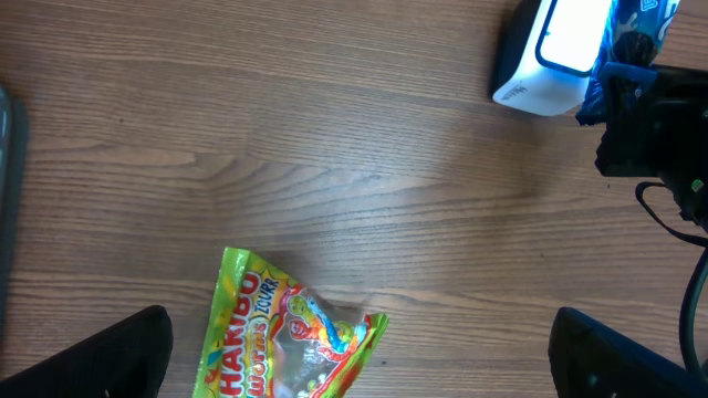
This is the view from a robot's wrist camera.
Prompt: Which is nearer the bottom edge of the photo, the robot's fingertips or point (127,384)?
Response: point (127,384)

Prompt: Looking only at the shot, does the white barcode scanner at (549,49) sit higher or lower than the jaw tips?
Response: higher

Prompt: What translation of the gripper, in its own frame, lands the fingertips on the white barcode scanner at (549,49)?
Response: right: 187 millimeters, up: 52 millimeters, forward: 305 millimeters

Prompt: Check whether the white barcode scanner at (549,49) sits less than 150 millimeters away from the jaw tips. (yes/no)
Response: no

